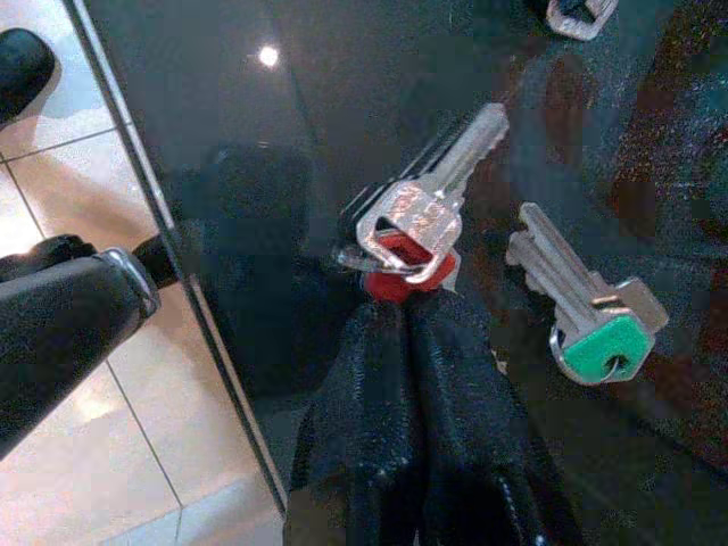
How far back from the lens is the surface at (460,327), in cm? 8.4 cm.
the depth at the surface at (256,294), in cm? Roughly 10.3 cm.
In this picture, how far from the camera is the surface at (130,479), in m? Close to 0.723 m.
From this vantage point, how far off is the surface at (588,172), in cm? Estimated at 12.0 cm.
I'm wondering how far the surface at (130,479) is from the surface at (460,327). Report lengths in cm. Just about 81.5 cm.
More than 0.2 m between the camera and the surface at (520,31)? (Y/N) N
